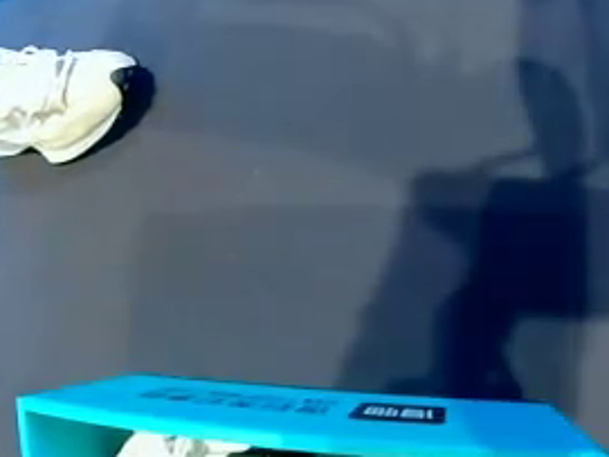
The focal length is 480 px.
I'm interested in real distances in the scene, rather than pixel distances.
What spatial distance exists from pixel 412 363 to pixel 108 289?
0.294 meters

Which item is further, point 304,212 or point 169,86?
point 169,86

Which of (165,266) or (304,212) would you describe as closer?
(304,212)

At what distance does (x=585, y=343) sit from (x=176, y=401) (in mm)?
295

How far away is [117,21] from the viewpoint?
1.690 ft

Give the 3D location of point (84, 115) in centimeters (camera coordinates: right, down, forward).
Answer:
(-22.3, -12.0, 42.9)

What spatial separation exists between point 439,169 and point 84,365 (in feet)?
1.237

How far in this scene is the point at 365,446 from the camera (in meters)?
0.204

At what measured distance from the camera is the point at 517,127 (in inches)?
13.74

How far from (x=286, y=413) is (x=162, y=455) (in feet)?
0.360

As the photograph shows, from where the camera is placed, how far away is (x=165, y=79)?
46.4cm

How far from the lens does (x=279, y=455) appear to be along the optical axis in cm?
28.9

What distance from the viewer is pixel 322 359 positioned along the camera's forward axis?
357 millimetres

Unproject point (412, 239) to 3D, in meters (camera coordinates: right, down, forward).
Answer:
(0.081, 0.008, 0.355)

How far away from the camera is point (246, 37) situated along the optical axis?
0.444 m

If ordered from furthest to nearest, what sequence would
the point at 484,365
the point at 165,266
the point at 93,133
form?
the point at 93,133, the point at 165,266, the point at 484,365

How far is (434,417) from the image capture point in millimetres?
250
